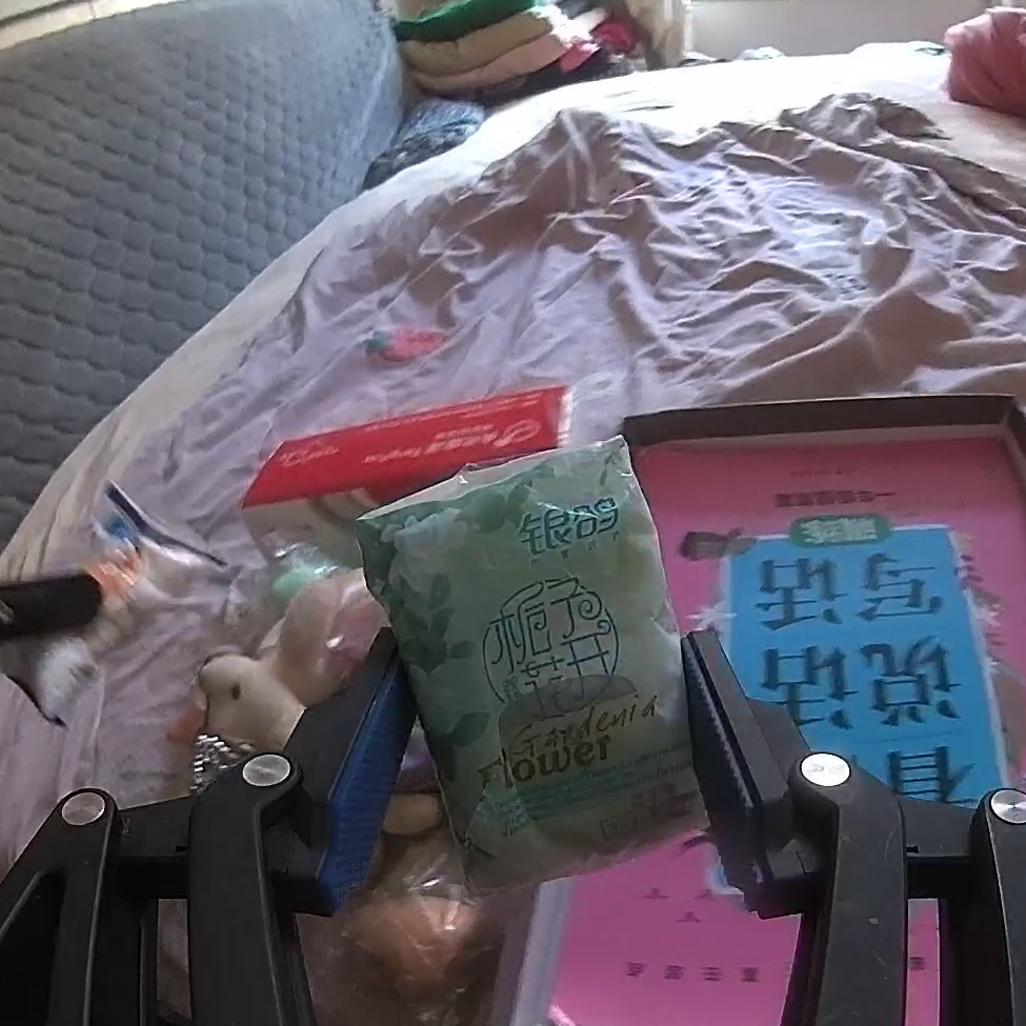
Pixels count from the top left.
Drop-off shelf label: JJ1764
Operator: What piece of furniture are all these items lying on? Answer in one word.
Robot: Bed
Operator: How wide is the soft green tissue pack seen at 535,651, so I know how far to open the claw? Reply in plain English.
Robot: The real-world width of the soft green tissue pack seen at 535,651 is close to 46 millimetres.
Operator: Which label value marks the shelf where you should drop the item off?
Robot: JJ1764
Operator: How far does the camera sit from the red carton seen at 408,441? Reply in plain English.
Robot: Along the camera's viewing axis, the red carton seen at 408,441 is 313 millimetres out.
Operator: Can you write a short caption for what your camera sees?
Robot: A gripper holds a floral-patterned packet above a rumpled bed scattered with toys, a box and a book.
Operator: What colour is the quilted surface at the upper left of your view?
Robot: The quilted surface is grey.
